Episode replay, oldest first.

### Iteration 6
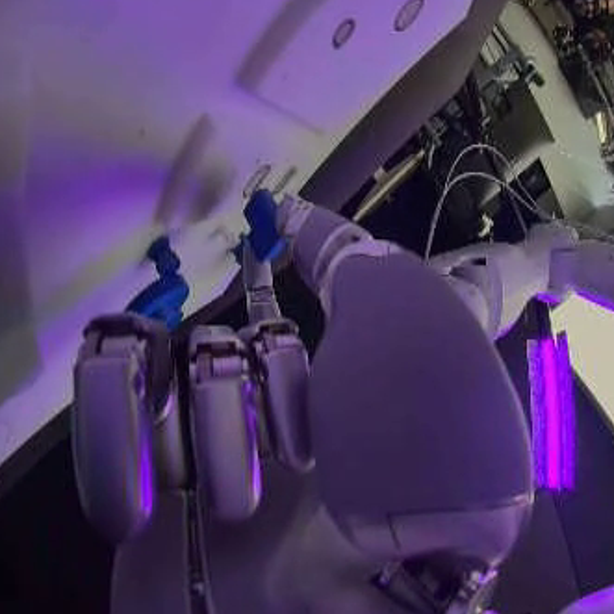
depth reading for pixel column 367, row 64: 4.7 in.
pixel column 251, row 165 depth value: 5.5 in.
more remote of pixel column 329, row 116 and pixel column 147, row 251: Pixel column 329, row 116.

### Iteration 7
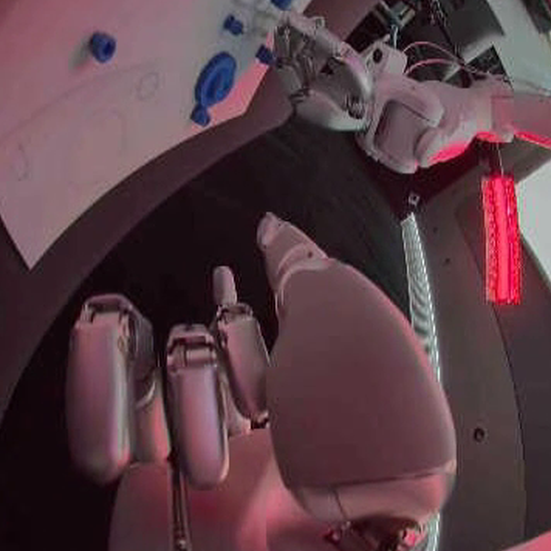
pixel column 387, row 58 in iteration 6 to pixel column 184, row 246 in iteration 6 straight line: 6.6 in.

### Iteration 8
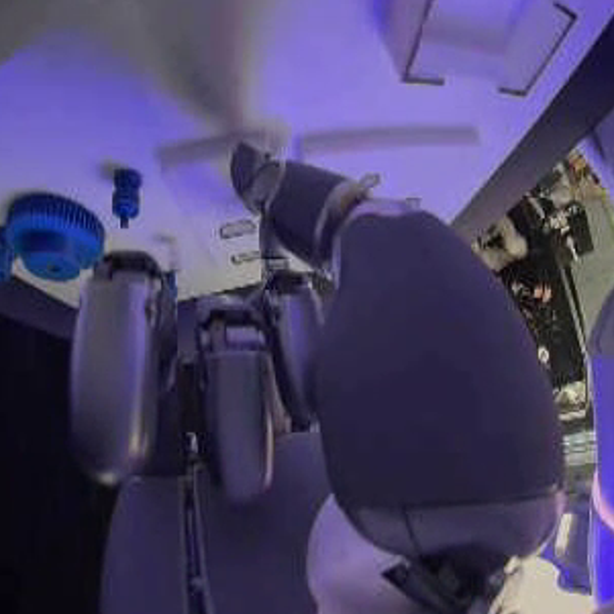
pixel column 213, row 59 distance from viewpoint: 3.1 in.

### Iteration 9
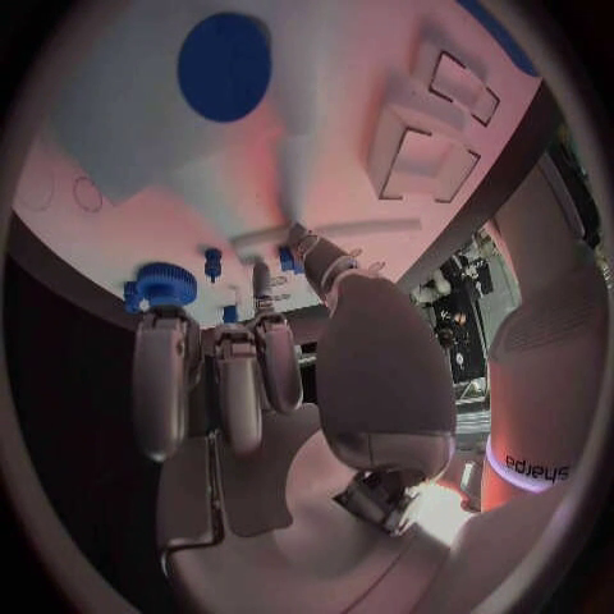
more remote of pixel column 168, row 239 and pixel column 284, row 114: Pixel column 168, row 239.

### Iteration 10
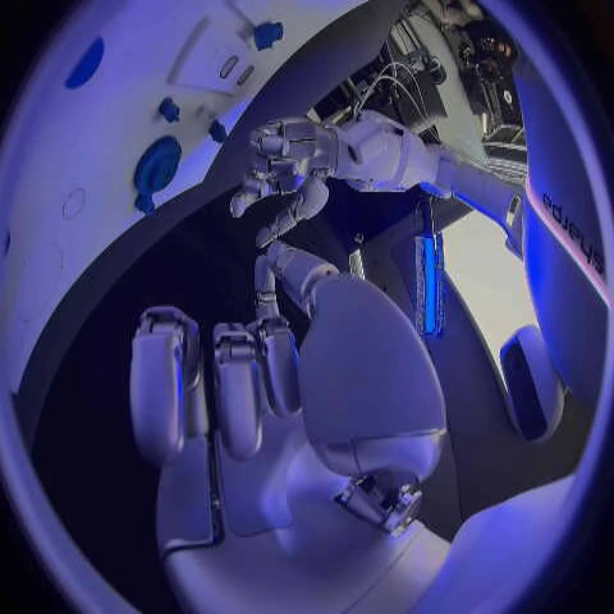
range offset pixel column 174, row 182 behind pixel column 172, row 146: 2.9 in.
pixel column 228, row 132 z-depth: 8.5 in.

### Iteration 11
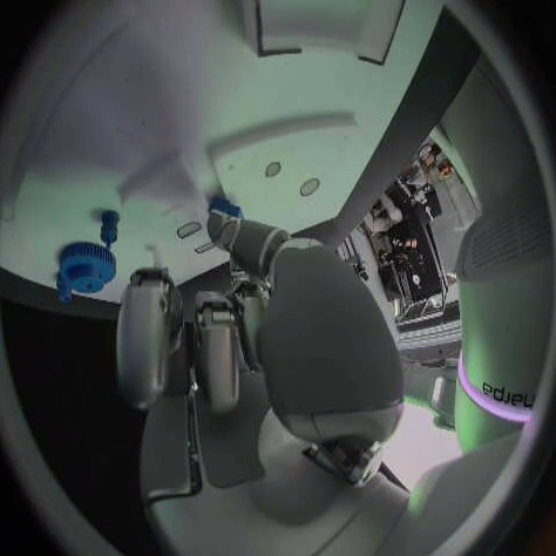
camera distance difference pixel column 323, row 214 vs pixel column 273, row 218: 1.8 in.
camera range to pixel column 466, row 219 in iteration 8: 10.3 in.
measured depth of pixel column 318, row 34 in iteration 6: 3.0 in.
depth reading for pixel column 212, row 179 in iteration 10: 13.1 in.
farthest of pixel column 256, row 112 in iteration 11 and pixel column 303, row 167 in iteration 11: Pixel column 303, row 167 in iteration 11.
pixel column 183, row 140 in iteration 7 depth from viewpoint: 10.2 in.
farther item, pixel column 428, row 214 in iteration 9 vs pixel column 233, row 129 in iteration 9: Pixel column 428, row 214 in iteration 9.
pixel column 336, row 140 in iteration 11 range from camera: 4.1 in.
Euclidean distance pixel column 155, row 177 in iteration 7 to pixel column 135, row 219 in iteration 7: 2.5 in.
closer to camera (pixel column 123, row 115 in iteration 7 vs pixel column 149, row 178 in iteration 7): Pixel column 123, row 115 in iteration 7.
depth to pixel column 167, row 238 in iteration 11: 4.8 in.
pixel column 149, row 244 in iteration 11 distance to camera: 4.8 in.
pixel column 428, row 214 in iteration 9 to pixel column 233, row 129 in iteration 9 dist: 7.0 in.
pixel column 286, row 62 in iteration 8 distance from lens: 3.4 in.
